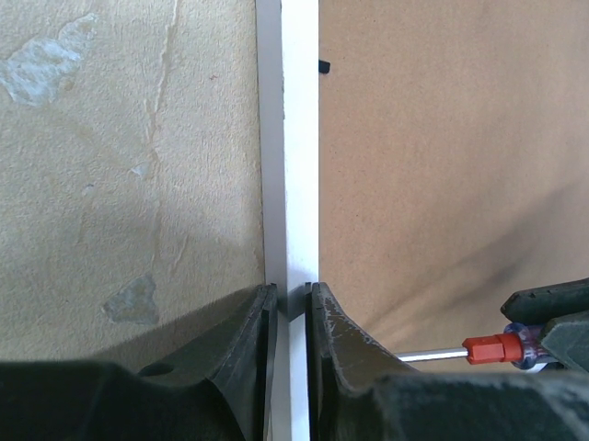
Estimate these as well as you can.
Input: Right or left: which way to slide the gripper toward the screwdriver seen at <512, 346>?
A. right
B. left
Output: A
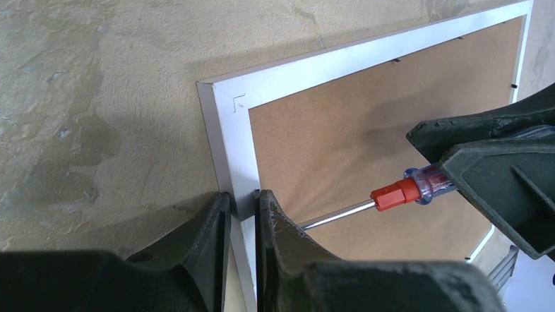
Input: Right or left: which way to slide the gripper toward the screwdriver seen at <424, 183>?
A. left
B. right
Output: B
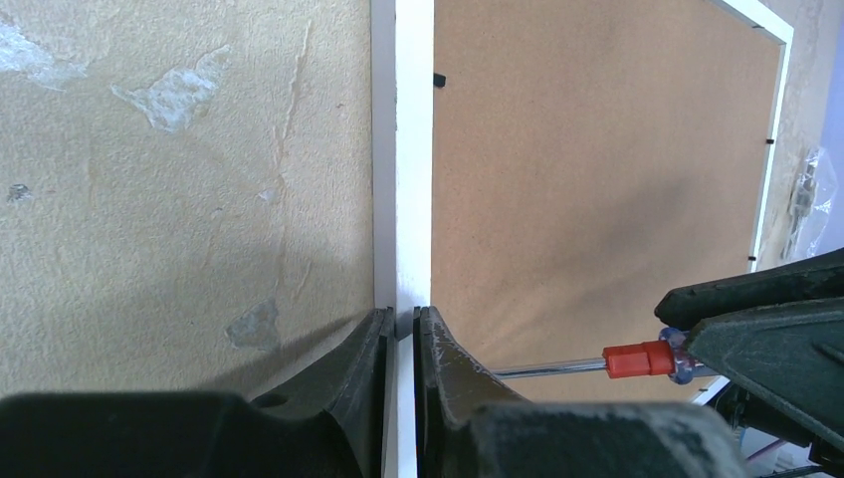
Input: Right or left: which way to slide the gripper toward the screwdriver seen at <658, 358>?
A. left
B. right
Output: B
